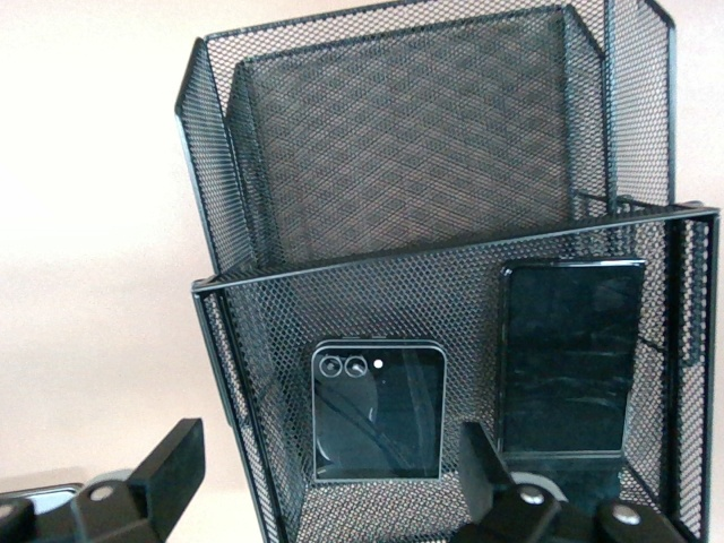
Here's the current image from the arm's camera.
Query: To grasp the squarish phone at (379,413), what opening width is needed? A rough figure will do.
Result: 3 in
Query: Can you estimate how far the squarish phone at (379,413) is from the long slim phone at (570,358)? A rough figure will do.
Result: 4 in
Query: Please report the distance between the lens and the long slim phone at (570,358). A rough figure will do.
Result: 9 in
